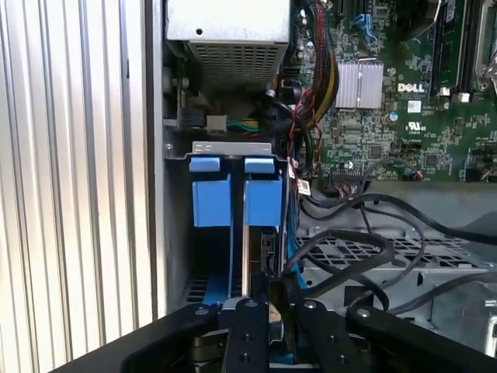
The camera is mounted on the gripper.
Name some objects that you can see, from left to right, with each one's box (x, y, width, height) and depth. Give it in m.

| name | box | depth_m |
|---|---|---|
| silver heat sink | [166, 0, 124, 90] | 0.157 |
| black cable | [271, 99, 44, 77] | 0.226 |
| green motherboard | [294, 0, 203, 182] | 0.309 |
| black cable | [305, 253, 85, 59] | 0.226 |
| black cable | [305, 196, 43, 12] | 0.310 |
| silver heat sink | [335, 60, 49, 49] | 0.293 |
| black cable | [349, 206, 77, 101] | 0.243 |
| black cable | [360, 157, 58, 36] | 0.304 |
| black cable | [390, 271, 107, 44] | 0.205 |
| black RAM slot | [430, 2, 17, 94] | 0.290 |
| black RAM slot | [457, 0, 27, 93] | 0.279 |

